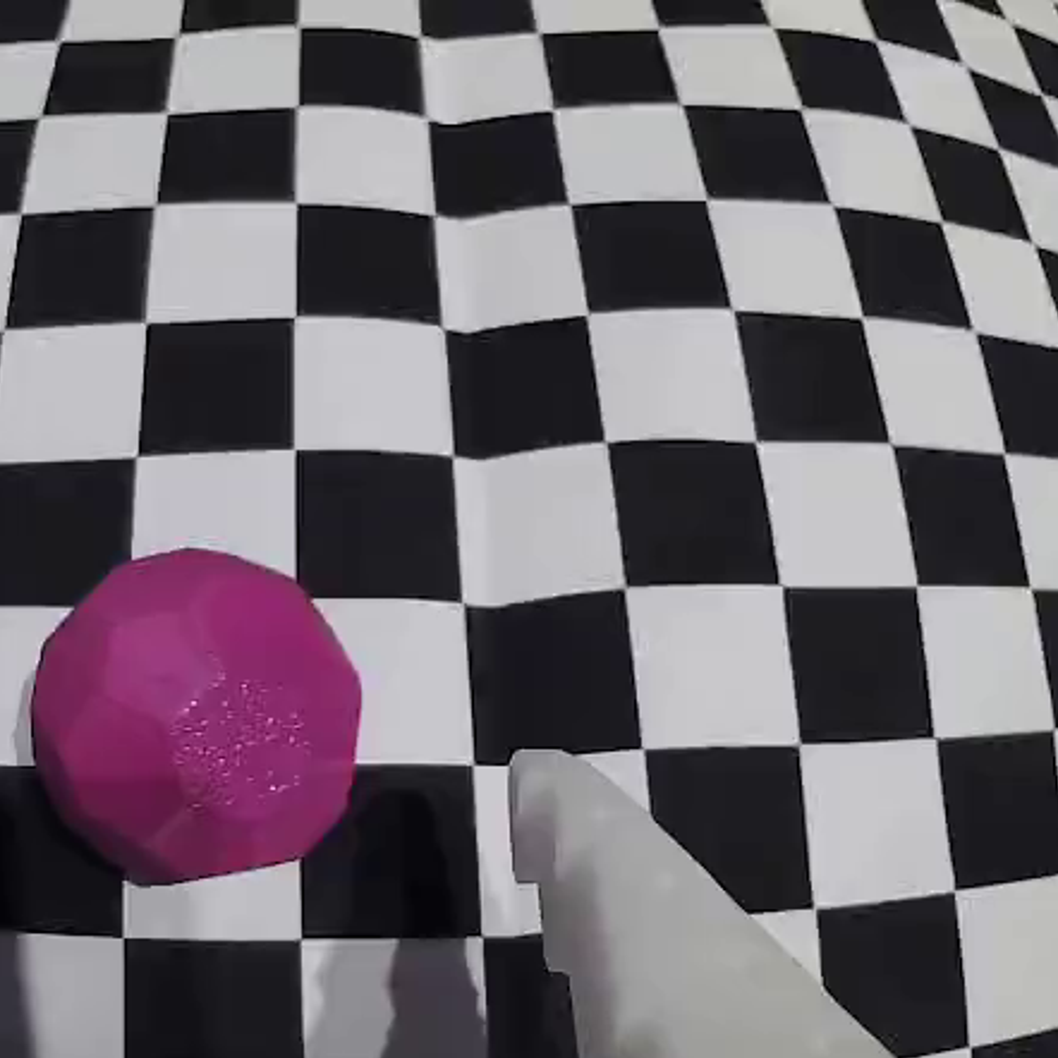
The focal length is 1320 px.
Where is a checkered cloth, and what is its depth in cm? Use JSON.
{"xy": [688, 360], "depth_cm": 16.9}
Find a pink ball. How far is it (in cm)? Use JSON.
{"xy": [199, 714], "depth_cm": 11.7}
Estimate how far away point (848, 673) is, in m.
0.153
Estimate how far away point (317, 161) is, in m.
0.184
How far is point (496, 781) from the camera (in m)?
0.148
